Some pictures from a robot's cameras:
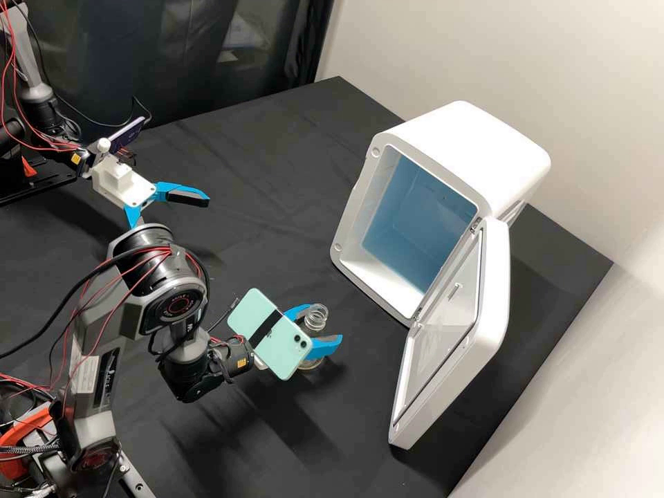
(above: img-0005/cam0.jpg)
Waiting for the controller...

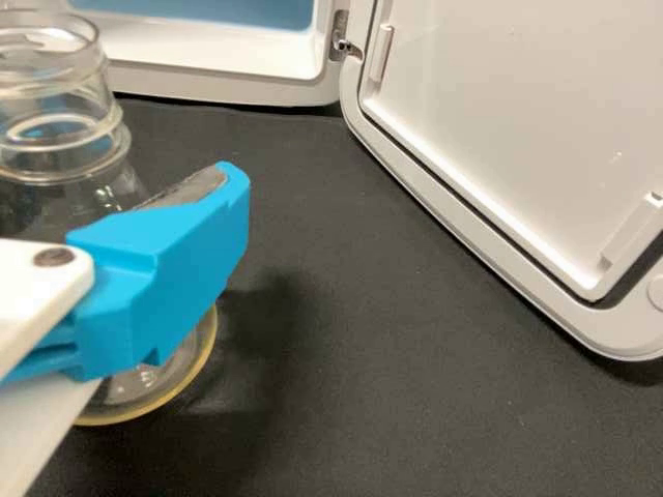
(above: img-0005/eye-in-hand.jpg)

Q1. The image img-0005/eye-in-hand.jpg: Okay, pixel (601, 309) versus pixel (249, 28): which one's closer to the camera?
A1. Pixel (601, 309)

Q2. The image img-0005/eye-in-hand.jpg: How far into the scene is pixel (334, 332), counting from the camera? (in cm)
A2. 21.6 centimetres

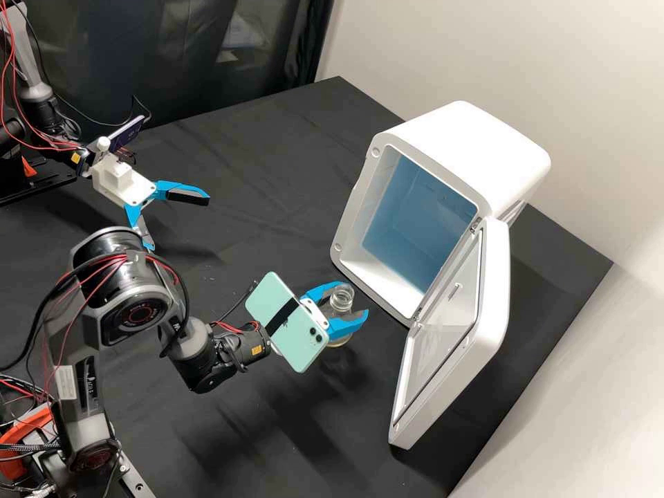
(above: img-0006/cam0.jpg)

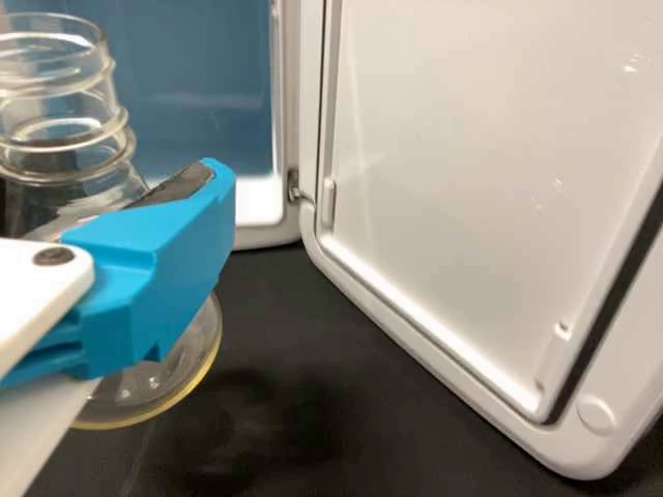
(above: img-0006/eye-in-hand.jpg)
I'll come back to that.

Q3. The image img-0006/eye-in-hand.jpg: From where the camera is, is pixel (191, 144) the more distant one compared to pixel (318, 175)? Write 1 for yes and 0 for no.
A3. 1

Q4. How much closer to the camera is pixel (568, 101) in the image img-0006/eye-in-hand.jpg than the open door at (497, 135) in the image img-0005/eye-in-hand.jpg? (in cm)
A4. 5.5 centimetres

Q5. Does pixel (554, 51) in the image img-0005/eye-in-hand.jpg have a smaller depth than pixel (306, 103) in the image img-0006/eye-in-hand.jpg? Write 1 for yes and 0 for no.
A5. 1

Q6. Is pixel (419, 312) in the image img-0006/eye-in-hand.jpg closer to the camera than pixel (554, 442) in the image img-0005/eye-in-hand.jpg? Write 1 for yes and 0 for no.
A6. 0

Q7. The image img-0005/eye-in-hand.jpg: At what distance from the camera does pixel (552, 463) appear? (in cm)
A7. 18.4 centimetres

